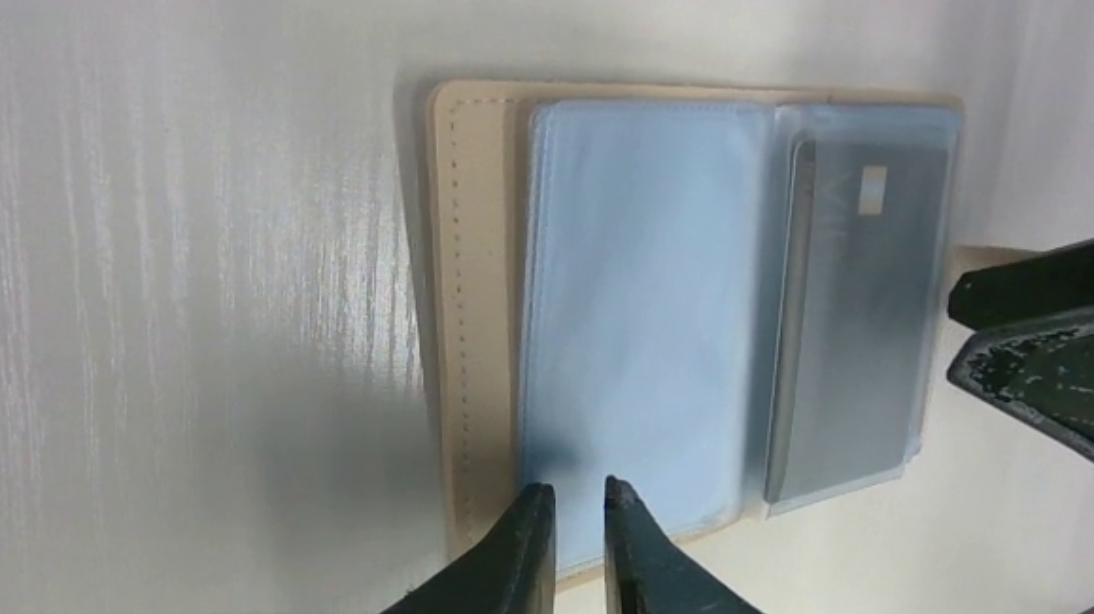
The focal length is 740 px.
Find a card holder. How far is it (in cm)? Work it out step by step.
Pixel: (649, 252)
Edge pixels: (648, 497), (653, 102)
Size in pixels = √((653 − 648)² + (497 − 102)²) = 395 px
True size ≈ 8.2 cm
Depth = focal length × true size ÷ size in pixels = 740 × 8.2 ÷ 395 = 15.4 cm
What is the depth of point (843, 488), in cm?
20.7
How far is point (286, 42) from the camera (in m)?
0.106
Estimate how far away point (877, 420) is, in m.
0.205
